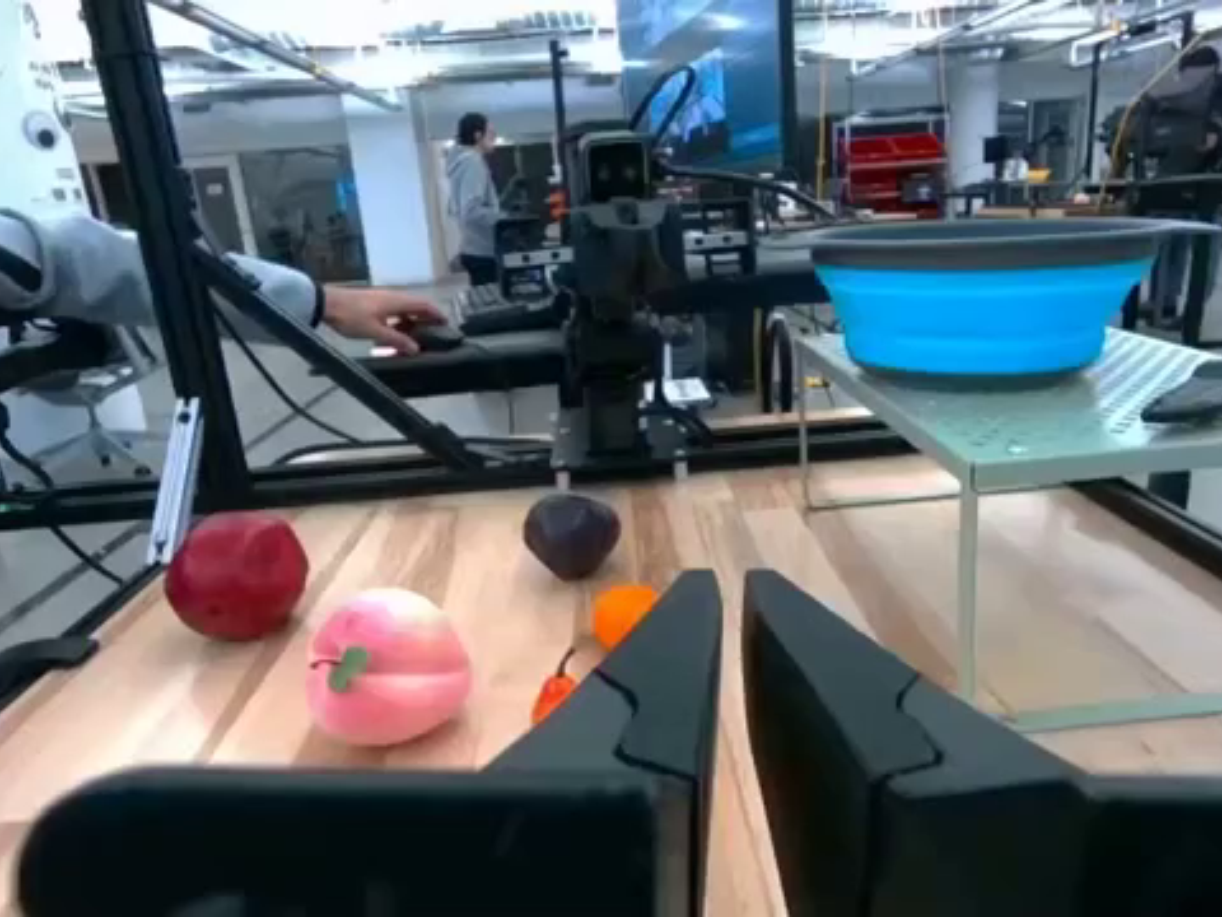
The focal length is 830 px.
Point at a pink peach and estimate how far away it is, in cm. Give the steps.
Position in the image: (406, 696)
Endpoints: (309, 667), (469, 667)
Size in pixels = 469 − 309 = 160 px
Actual size ≈ 7.5 cm
Distance = focal length × actual size ÷ size in pixels = 830 × 7.5 ÷ 160 = 38.9 cm
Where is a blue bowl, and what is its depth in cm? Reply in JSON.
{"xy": [983, 296], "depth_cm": 39.9}
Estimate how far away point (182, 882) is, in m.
0.04
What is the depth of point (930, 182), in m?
4.16
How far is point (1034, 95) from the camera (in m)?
4.18
